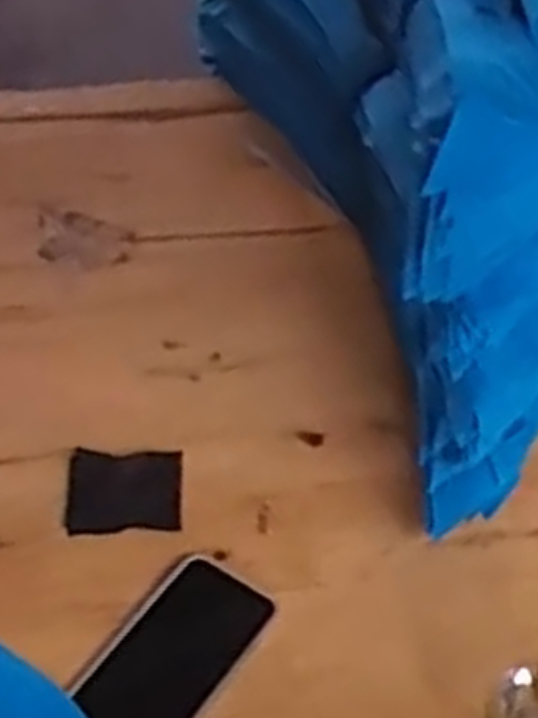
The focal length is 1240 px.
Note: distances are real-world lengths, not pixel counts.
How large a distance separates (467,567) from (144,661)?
223 mm

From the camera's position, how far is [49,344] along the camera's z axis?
3.081 ft

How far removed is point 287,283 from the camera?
100.2cm

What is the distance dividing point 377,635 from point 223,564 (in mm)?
111

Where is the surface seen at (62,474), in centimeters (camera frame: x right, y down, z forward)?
(-14.1, 7.9, 85.5)

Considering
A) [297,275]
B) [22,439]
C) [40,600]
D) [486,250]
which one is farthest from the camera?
[297,275]

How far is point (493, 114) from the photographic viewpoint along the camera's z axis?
26.18 inches

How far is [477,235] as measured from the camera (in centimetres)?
68.7

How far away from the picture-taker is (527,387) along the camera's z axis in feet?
2.457

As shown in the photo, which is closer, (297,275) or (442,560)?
(442,560)

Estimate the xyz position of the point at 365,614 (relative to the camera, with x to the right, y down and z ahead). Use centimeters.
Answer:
(6.2, 16.6, 79.8)

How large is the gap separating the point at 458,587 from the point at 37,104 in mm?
593

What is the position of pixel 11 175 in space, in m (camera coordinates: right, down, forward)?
(-0.217, -0.155, 1.063)

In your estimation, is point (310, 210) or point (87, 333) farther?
point (310, 210)

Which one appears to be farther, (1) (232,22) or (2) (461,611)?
(1) (232,22)

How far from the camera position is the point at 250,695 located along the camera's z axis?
75.1 cm

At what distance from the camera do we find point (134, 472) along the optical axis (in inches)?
33.78

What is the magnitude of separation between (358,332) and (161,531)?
23.3 centimetres

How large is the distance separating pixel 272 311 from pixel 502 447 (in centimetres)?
26.5

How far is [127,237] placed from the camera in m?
1.020

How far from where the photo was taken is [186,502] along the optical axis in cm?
84.4

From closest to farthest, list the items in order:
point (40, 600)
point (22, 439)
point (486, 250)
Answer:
point (486, 250), point (40, 600), point (22, 439)

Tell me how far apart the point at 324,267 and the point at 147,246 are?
0.145 meters
